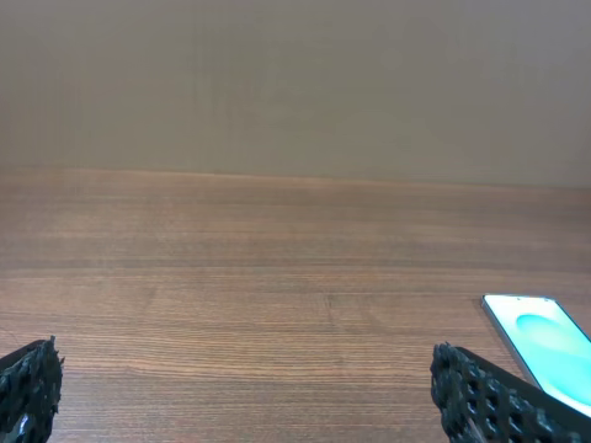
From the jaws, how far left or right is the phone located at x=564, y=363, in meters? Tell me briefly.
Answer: Approximately 0.245 m right.
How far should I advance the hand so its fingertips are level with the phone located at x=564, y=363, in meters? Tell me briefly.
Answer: That'd be 0.161 m.
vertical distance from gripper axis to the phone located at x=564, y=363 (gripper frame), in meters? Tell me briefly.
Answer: Target offset 0.165 m down.
